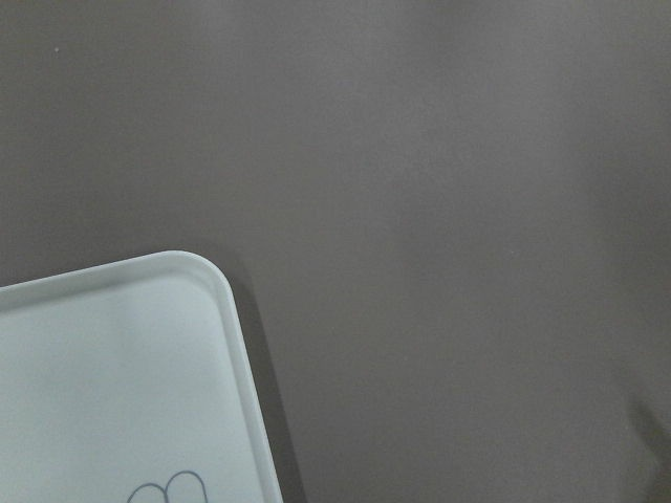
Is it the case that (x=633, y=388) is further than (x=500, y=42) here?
No

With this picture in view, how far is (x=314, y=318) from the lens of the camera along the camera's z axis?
11.81 inches

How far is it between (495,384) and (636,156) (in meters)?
0.214

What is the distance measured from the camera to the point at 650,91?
0.393 m

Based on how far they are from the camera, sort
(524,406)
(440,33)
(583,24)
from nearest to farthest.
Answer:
1. (524,406)
2. (440,33)
3. (583,24)

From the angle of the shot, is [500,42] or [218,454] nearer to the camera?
[218,454]

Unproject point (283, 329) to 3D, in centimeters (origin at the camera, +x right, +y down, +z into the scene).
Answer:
(-3.2, 4.6, 29.5)

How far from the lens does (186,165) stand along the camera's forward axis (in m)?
0.314

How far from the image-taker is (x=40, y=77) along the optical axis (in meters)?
0.315

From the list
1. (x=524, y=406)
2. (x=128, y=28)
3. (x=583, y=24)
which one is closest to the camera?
(x=524, y=406)

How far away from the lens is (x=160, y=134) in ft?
1.039

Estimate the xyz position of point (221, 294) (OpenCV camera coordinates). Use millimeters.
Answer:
(-67, 24, 287)

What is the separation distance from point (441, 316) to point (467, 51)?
20.7 cm

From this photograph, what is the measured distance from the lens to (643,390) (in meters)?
0.321

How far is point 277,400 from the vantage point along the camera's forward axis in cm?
28.4

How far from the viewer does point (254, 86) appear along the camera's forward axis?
1.105 ft

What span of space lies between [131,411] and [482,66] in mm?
338

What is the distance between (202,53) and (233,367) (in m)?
0.214

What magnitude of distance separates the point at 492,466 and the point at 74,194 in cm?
30.2

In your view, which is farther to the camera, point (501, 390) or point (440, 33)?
point (440, 33)

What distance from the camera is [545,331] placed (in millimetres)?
321

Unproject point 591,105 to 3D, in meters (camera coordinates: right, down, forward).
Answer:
(0.199, -0.116, 0.379)

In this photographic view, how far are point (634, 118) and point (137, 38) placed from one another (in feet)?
1.235
